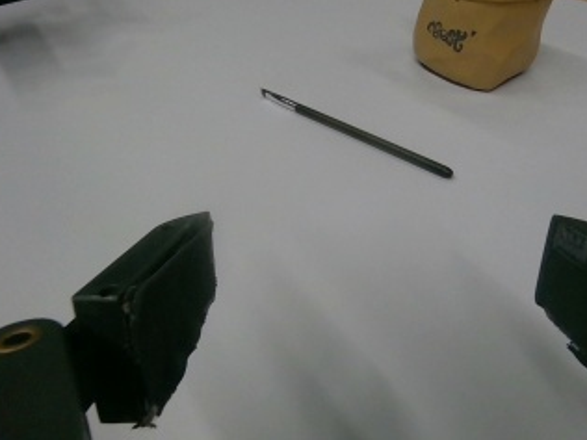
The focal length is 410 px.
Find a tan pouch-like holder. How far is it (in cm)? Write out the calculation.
Location: (476, 36)
Edge pixels: (415, 42), (539, 42)
Size in pixels = 539 − 415 = 124 px
True size ≈ 8.2 cm
Depth = focal length × true size ÷ size in pixels = 410 × 8.2 ÷ 124 = 27.1 cm
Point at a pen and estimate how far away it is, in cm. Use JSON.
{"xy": [372, 140], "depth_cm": 24.1}
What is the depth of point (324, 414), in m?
0.142
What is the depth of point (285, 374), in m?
0.153
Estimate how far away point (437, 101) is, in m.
0.270
